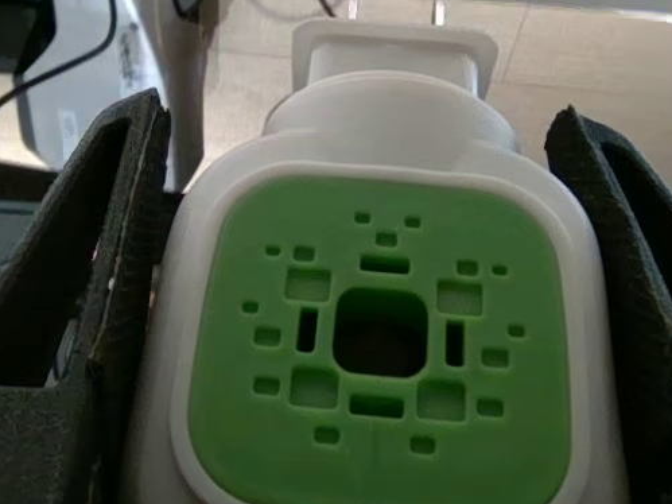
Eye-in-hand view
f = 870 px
Which of these two is further from the camera: the surface at (634, 81), the surface at (383, 364)?
Answer:
surface at (634, 81)
please estimate depth for the surface at (629, 206)
Measure in cm.
Answer:
11.0
please estimate depth for the surface at (524, 316)
Measure in cm.
Answer:
8.8
how far away is the surface at (663, 348) from the camera in this shot
Measure in cm.
Answer:
8.6
What distance separates the surface at (217, 423) from the camera? Measure in cm.
Answer:
8.1
Distance, the surface at (217, 423) to the surface at (663, 348)? Measure in cm.
Answer:
4.3
